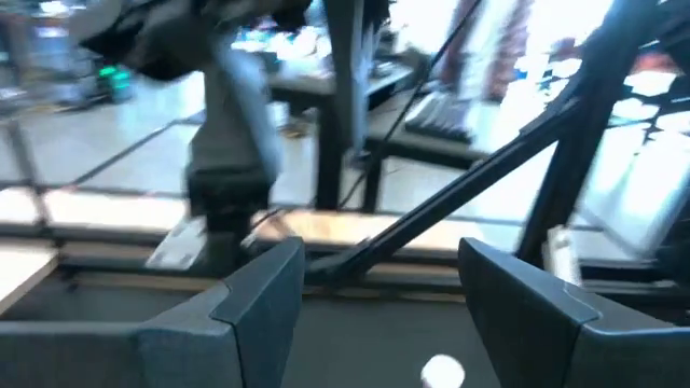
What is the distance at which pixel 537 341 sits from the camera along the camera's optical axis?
69 mm

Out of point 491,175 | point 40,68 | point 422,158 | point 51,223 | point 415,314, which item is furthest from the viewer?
point 40,68

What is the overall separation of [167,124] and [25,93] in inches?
56.06

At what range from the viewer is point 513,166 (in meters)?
0.353

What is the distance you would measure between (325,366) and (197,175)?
0.223 metres

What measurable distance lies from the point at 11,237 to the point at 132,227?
0.129 meters

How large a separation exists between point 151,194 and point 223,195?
7.327 ft

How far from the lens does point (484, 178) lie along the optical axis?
1.173 ft

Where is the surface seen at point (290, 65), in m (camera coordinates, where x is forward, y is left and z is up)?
(1.013, 0.166, 0.385)

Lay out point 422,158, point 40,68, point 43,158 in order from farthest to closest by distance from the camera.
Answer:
point 40,68, point 43,158, point 422,158

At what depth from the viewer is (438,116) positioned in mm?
865

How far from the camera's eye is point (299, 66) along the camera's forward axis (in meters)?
1.026

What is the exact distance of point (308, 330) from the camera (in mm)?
357

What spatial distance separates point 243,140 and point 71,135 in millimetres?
3552

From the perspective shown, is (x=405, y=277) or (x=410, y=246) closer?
(x=405, y=277)

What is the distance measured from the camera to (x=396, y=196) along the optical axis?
98.35 inches

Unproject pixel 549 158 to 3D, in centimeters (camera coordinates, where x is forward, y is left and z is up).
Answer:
(36.1, -21.0, 4.0)

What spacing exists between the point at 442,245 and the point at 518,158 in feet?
0.603

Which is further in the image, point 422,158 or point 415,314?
point 422,158

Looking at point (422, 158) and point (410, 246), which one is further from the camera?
point (422, 158)

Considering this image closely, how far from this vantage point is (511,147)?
13.96 inches

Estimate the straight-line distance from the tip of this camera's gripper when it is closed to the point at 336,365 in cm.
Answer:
25.4

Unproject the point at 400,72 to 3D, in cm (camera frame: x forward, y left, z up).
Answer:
(118.2, -18.0, 42.3)

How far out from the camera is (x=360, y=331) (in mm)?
362

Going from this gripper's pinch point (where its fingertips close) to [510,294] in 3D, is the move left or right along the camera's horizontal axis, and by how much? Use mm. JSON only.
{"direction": "right", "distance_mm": 26}

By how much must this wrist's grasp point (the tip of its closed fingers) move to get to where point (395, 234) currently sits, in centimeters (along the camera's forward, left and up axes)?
(27.5, -4.2, -2.2)

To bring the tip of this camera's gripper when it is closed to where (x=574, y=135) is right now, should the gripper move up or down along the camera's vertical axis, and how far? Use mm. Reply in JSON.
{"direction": "up", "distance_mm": 80}
